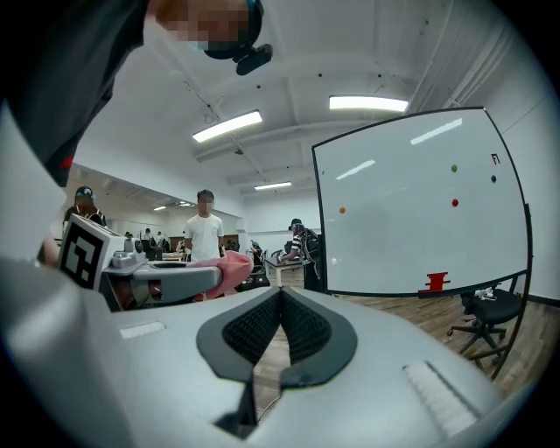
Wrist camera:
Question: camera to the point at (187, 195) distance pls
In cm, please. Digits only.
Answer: 306

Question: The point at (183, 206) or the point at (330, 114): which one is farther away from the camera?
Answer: point at (183, 206)

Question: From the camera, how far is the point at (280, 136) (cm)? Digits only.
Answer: 269

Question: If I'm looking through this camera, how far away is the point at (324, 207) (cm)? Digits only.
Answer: 71

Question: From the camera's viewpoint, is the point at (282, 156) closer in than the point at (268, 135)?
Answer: nope

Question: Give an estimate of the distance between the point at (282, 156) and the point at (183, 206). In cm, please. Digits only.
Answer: 450

